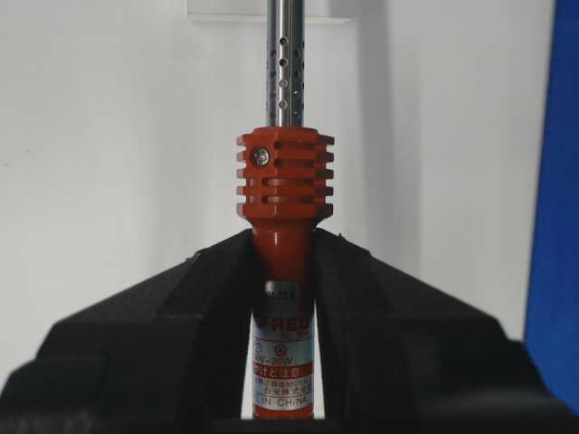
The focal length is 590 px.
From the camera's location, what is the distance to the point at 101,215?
211 mm

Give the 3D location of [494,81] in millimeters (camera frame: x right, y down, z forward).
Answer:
(80, -55, 227)

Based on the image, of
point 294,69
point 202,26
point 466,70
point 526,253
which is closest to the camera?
point 294,69

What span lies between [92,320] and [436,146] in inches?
6.89

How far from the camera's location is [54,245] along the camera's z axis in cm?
21.0

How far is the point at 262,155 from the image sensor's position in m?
0.150

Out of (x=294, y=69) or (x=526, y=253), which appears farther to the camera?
(x=526, y=253)

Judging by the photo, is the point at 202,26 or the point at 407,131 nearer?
the point at 202,26

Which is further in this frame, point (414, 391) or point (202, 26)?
point (202, 26)

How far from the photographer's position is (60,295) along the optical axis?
21.5cm

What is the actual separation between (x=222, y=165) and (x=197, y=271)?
0.359 ft

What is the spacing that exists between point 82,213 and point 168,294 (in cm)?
12.6

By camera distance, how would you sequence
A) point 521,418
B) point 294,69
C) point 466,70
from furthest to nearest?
point 466,70 → point 294,69 → point 521,418

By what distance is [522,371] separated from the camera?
71 millimetres

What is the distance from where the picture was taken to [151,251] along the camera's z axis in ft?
0.711

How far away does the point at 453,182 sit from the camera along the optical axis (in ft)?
0.765

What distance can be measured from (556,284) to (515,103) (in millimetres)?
90

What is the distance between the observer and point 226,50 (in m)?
0.204

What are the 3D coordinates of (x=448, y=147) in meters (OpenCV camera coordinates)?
(0.063, -0.030, 0.229)

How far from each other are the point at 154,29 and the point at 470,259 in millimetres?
152

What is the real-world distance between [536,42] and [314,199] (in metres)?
0.134

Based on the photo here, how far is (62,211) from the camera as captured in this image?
20.8 centimetres

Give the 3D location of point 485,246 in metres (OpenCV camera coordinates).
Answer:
(0.082, 0.009, 0.243)
